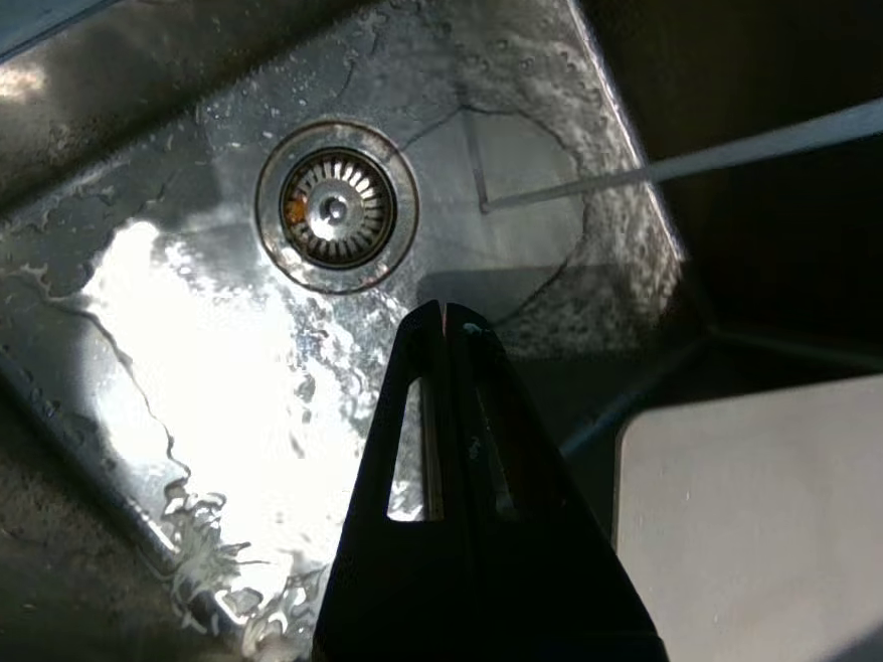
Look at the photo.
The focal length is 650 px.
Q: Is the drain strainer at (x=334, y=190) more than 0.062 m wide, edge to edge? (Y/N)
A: Y
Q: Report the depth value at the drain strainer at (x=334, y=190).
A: 0.457 m
